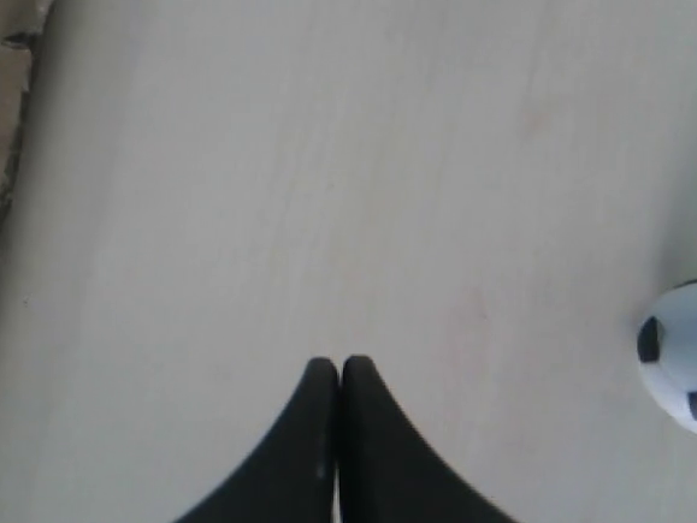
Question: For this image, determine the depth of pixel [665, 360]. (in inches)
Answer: Roughly 5.0 inches

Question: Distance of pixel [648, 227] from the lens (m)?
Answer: Roughly 0.144 metres

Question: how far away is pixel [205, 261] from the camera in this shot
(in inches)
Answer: Roughly 6.3 inches

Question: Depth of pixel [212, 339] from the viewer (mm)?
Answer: Roughly 164 millimetres

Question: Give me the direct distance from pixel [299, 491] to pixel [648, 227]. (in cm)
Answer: Roughly 11.2 centimetres

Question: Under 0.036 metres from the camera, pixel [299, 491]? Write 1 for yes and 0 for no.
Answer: 0

